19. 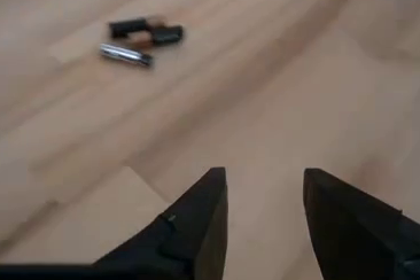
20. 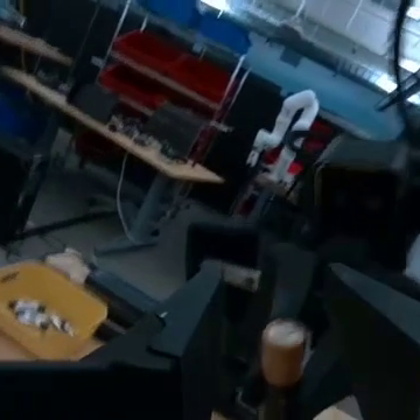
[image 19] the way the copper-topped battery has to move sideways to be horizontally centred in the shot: right.
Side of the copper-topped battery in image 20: right.
